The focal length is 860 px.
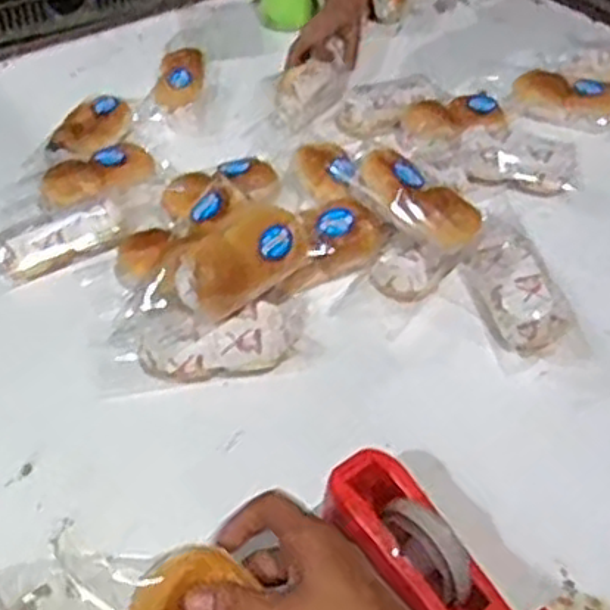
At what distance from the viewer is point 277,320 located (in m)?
0.842

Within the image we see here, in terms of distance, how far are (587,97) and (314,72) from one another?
0.366 m

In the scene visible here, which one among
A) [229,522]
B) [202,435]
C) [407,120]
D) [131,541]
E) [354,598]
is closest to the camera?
[354,598]

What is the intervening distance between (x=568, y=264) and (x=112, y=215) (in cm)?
50.9

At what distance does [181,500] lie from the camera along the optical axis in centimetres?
73.9

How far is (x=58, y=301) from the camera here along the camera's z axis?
932 millimetres

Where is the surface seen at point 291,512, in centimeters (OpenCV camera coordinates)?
(-0.8, 11.4, 46.9)

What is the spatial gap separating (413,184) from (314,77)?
0.347m

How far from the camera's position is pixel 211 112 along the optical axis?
1.196m

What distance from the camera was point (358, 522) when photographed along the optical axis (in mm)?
623

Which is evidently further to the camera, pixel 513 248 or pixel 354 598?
pixel 513 248

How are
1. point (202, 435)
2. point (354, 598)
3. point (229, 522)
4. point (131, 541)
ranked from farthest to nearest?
point (202, 435) > point (131, 541) > point (229, 522) > point (354, 598)

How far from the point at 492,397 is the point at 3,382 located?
1.581ft

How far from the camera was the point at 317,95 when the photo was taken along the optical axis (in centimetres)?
116.6

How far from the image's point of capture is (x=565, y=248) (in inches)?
37.30

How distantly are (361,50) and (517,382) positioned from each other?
589 mm

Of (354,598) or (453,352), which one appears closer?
(354,598)

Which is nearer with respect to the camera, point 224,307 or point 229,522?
point 229,522

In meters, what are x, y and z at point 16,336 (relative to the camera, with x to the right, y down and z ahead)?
(-0.301, 0.034, 0.897)

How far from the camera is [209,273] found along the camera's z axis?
32.44 inches

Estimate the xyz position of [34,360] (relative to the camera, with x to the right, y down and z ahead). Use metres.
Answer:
(-0.275, 0.057, 0.873)

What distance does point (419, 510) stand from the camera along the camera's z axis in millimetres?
610

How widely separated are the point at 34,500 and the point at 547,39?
3.329 ft
